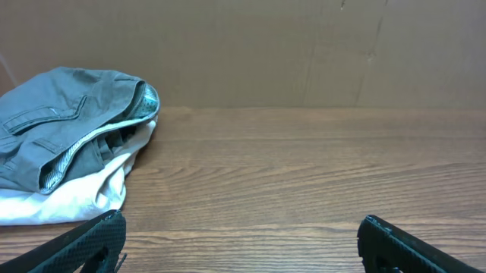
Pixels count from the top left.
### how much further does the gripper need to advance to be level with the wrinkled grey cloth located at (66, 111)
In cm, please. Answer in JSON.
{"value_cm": 28.7}

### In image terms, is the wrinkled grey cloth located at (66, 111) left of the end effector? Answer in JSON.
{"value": true}

